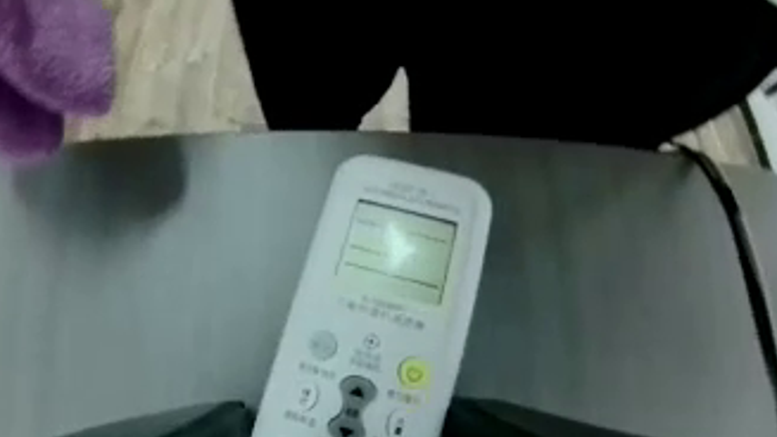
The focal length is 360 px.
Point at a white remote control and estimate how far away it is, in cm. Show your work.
Position in the image: (374, 336)
Opposite edges: (276, 358), (445, 406)
Size in pixels = sqrt((445 - 276)**2 + (406 - 358)**2) = 176 px
Physical size ~ 4.8 cm
Distance = focal length * physical size / size in pixels = 360 * 4.8 / 176 = 9.8 cm
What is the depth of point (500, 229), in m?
0.129
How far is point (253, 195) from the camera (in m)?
0.127
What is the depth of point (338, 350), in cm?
9.4
